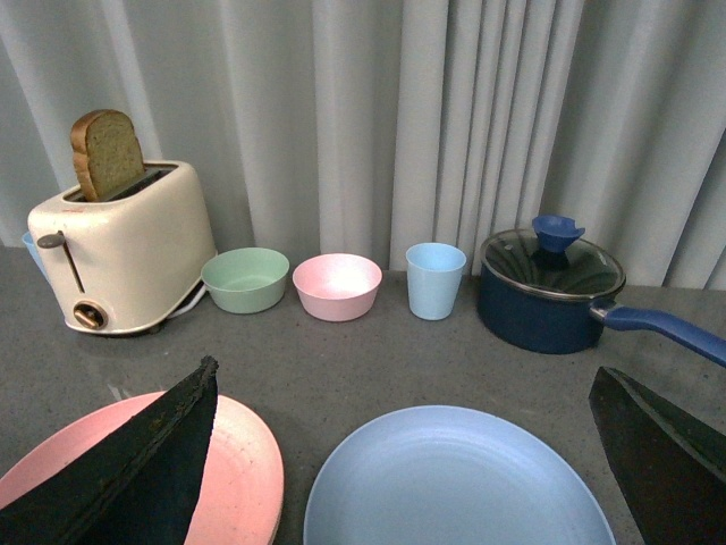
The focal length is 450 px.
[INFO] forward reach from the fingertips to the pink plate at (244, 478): 16.3 centimeters.
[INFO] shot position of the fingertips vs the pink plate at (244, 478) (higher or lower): Higher.
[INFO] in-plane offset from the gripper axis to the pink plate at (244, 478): 10.7 centimeters to the left / 26.0 centimeters down.
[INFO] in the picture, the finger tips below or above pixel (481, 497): Above.
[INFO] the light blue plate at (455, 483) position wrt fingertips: 6.9 centimeters to the right / 27.1 centimeters down / 16.7 centimeters forward.
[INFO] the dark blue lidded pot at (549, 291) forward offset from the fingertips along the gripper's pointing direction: 34.1 centimeters.
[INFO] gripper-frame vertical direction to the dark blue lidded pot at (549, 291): Down.
